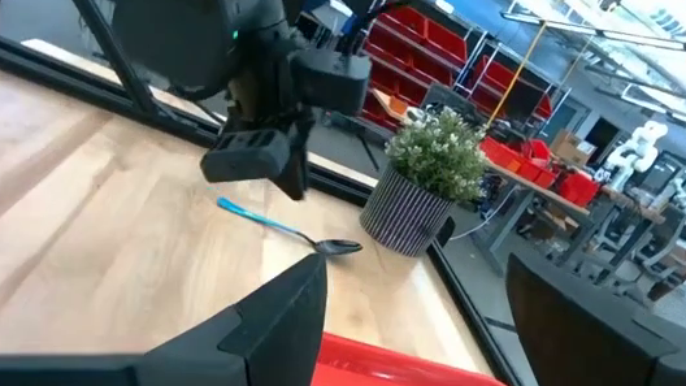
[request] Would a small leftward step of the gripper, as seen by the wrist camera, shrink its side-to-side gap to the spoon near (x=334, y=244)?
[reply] Yes.
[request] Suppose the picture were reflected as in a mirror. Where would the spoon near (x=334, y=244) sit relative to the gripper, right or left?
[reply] Right.
